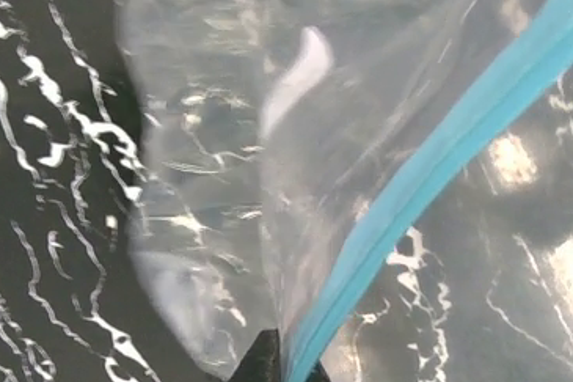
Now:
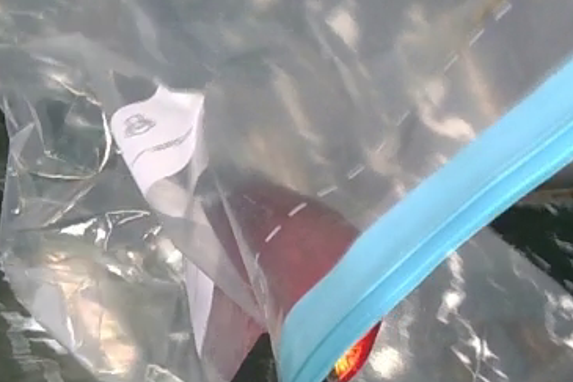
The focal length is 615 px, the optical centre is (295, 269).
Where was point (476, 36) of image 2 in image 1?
out of view
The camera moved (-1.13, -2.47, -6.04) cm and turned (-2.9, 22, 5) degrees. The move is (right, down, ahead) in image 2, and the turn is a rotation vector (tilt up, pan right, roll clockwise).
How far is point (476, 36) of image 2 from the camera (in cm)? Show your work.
Same point in image 1: out of view, so can't triangulate
Depth by eye ≈ 34.8 cm
